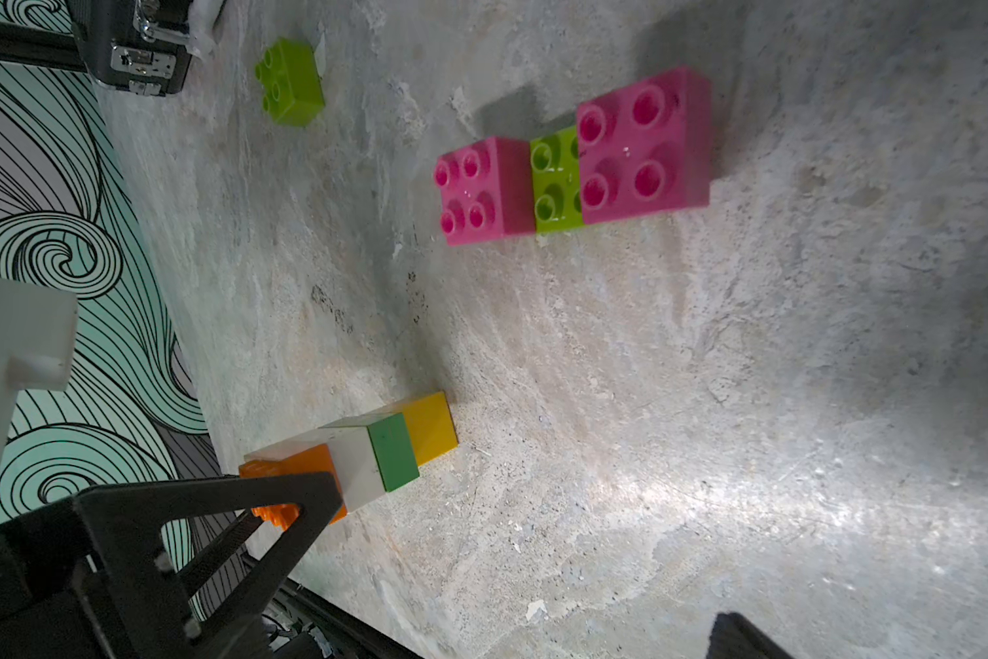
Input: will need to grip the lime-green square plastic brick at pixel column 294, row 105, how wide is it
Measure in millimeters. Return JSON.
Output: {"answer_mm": 31}
